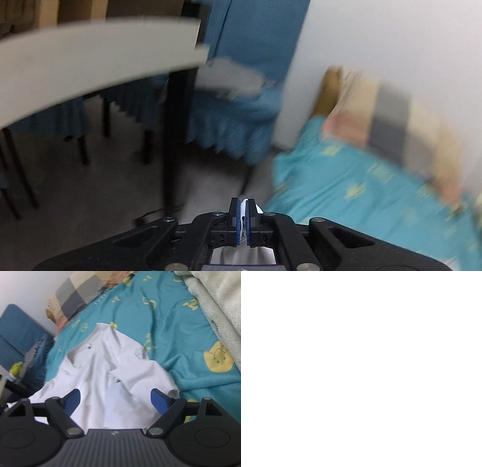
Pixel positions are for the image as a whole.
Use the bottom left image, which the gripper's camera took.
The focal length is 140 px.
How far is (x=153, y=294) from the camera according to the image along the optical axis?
0.466 metres

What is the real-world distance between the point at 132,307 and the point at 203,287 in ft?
1.055

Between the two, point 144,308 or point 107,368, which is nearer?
point 107,368

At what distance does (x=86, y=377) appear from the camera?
0.378 metres

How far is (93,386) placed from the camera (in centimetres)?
33.9

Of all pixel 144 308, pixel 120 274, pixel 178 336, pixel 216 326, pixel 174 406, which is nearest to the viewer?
pixel 174 406

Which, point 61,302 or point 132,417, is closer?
point 132,417

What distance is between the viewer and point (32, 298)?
1015mm

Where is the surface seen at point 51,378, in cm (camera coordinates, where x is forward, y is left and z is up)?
(60.8, 32.5, -4.8)

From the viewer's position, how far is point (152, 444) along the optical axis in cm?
5.0

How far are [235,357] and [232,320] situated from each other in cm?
6.2

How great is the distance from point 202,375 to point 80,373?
33.9cm

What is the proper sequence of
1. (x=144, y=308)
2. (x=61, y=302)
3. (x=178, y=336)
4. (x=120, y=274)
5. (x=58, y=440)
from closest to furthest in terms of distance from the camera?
(x=58, y=440)
(x=178, y=336)
(x=144, y=308)
(x=120, y=274)
(x=61, y=302)

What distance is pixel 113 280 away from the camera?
2.498 ft

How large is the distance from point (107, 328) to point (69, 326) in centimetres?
47.7

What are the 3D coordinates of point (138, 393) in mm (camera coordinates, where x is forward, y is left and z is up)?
(250, -33, -44)

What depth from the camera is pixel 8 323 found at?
3.386 ft

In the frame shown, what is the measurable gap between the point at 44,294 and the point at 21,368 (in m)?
0.744

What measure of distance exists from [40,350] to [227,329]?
3.855 ft

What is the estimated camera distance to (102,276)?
78.7 cm

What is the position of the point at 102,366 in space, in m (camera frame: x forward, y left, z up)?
(0.361, 0.047, 0.006)

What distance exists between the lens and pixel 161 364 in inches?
10.87

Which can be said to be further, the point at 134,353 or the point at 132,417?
the point at 134,353
